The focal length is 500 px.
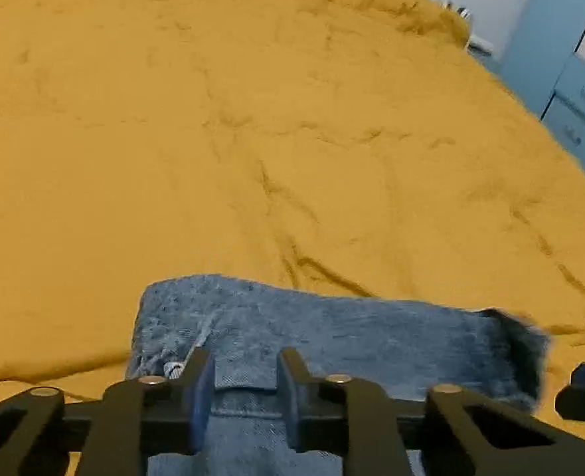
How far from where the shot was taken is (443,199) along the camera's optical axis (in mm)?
573

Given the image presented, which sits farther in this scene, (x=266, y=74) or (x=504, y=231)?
(x=266, y=74)

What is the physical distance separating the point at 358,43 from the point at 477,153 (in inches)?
16.25

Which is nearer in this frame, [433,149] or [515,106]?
[433,149]

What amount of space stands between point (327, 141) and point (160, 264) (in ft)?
0.993

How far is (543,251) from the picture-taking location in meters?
0.555

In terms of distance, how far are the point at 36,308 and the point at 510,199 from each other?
0.579 metres

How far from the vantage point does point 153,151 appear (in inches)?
18.85

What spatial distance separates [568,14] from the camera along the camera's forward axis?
1829mm

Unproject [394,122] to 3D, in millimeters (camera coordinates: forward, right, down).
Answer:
(705, 150, -167)

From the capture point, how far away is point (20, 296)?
0.981ft

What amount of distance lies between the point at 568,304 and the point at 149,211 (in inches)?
17.49

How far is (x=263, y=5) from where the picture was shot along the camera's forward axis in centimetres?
101.2

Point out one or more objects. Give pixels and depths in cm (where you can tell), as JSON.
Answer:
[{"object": "yellow bedspread", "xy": [109, 114], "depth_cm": 50.8}, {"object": "folded jeans", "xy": [329, 328]}]

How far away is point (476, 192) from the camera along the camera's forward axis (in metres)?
0.616

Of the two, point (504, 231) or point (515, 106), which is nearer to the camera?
point (504, 231)

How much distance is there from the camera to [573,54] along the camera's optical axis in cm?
182.5

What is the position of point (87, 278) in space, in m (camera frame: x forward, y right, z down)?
(0.332, -0.145, 0.029)
